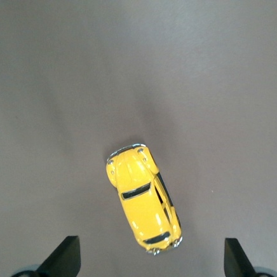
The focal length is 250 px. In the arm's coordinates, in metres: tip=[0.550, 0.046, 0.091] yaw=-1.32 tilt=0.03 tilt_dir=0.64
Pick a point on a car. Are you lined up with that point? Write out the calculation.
Car: at (144, 198)
Where the gripper would land: (158, 213)
Offset right in the picture ≈ -0.012 m
Offset up in the picture ≈ 0.014 m
Picture right, in the arm's axes = (cos(yaw), sin(yaw)) = (cos(-1.32), sin(-1.32)) = (0.248, -0.969)
Picture up, in the arm's axes = (-sin(yaw), cos(yaw)) = (0.969, 0.248)
Move = offset right · picture right + offset up · picture up = -0.012 · (0.248, -0.969) + 0.014 · (0.969, 0.248) = (0.011, 0.015) m
Goal = tip + move = (0.550, 0.046) + (0.011, 0.015) = (0.561, 0.061) m
Distance to move = √(0.011² + 0.015²) = 0.019 m
Lined up (within 0.02 m)? 0.019 < 0.02, so yes
